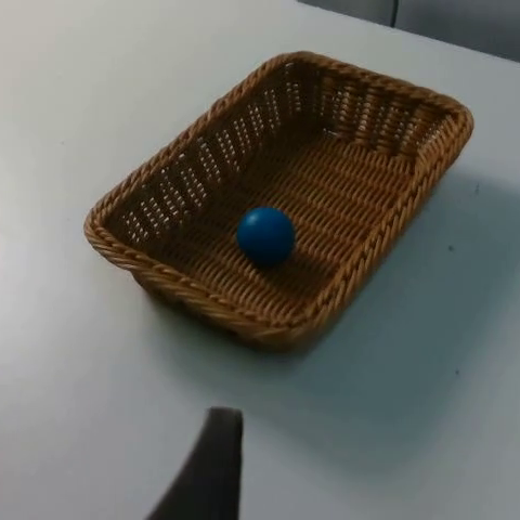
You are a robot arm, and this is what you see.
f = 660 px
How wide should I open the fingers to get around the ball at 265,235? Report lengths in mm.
45 millimetres.
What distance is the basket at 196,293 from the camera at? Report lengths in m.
0.423 metres.
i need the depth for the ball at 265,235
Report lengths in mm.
480 millimetres.
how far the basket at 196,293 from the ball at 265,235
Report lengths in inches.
3.3 inches.
